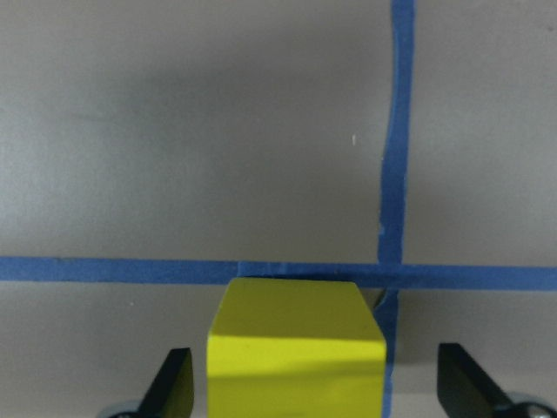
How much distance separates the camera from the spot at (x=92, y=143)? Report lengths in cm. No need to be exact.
roughly 16 centimeters
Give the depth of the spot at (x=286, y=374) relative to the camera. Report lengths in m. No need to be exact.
roughly 0.11 meters
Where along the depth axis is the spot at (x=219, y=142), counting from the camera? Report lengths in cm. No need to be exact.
roughly 16 centimeters
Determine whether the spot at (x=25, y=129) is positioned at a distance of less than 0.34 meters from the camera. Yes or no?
yes
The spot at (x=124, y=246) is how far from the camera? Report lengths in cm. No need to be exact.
roughly 16 centimeters
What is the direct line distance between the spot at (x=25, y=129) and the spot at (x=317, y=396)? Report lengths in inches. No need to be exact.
roughly 6 inches
